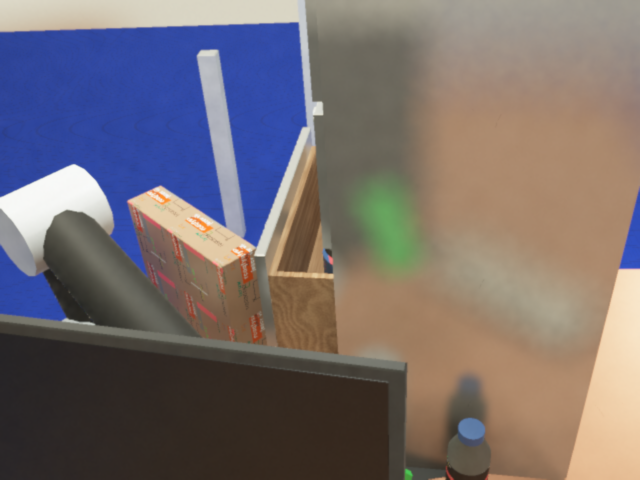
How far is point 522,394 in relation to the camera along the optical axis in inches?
30.26

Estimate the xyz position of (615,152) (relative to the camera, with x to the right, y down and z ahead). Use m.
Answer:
(0.257, -0.076, 0.580)

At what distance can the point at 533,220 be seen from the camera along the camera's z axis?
63.2 centimetres

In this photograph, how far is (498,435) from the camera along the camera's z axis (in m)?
0.816

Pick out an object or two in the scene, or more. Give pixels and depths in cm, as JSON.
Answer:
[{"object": "bottle", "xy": [468, 452], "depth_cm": 76.4}]

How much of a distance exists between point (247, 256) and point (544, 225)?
0.337 metres

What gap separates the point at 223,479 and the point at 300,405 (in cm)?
10.5

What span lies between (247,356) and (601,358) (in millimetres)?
802

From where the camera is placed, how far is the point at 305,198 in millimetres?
905

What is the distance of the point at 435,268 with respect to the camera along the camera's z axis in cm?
68.2

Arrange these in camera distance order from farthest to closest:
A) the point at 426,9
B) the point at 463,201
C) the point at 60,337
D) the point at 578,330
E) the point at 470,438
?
1. the point at 470,438
2. the point at 578,330
3. the point at 463,201
4. the point at 426,9
5. the point at 60,337

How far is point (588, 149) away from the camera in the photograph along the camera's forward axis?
582 millimetres

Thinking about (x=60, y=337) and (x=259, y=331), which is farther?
(x=259, y=331)

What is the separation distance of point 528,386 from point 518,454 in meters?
0.123

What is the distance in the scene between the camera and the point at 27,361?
0.419m

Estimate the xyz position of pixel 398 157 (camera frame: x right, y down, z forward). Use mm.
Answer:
(72, -76, 614)

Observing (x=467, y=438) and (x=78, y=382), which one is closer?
(x=78, y=382)

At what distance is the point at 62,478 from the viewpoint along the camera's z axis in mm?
495
